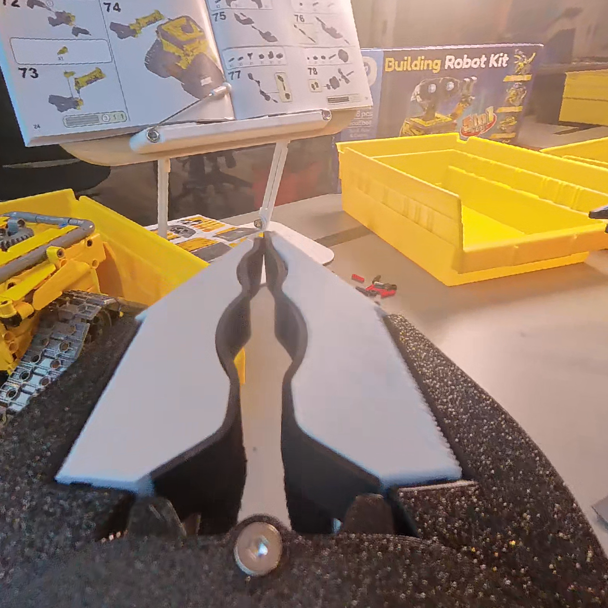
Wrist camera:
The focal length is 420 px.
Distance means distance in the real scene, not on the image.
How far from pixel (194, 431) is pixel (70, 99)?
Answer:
34.4 centimeters
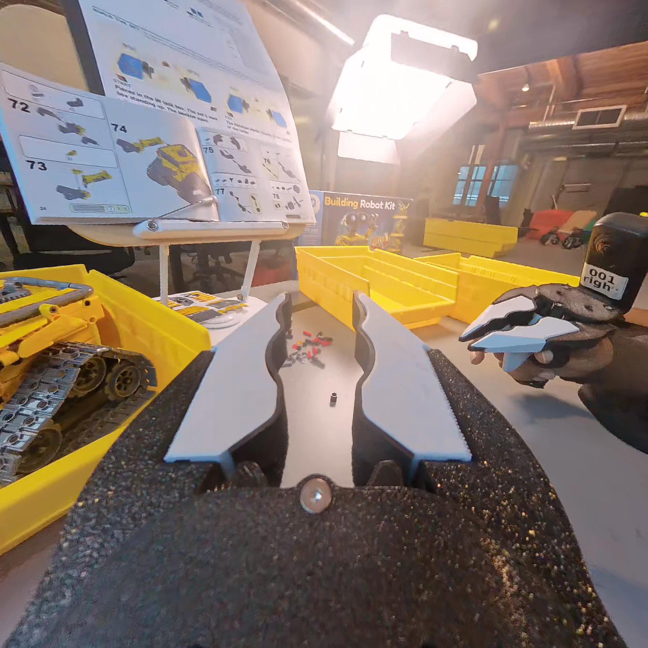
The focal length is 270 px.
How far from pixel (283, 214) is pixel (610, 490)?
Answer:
49.7 centimeters
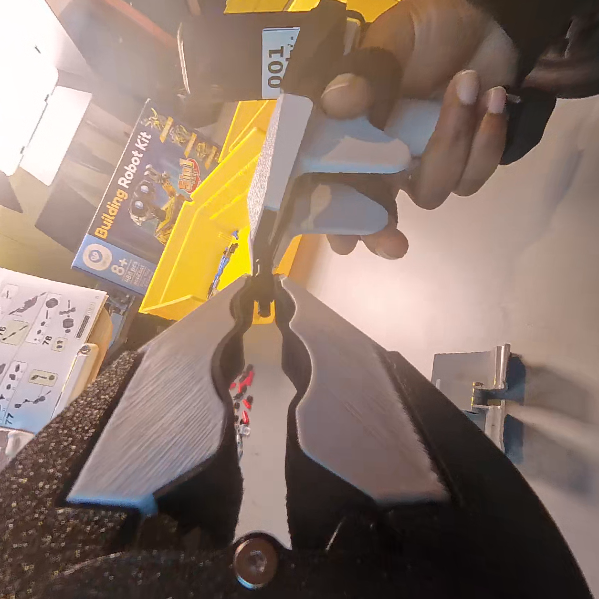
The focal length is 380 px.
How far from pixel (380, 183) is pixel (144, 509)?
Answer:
19.0 centimeters
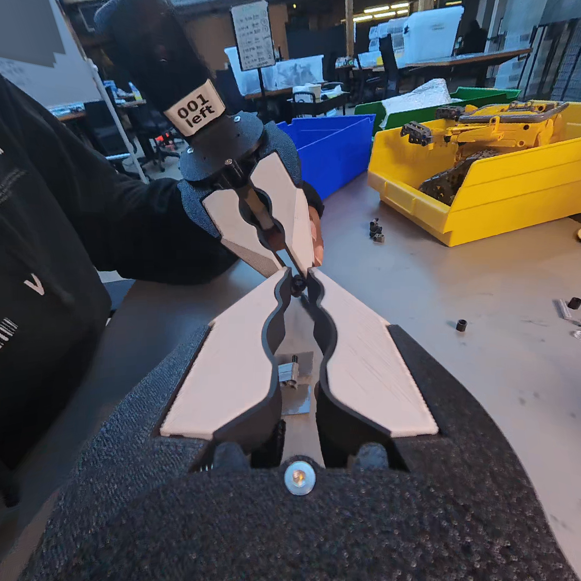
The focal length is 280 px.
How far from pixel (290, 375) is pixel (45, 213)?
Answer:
27.2 centimeters
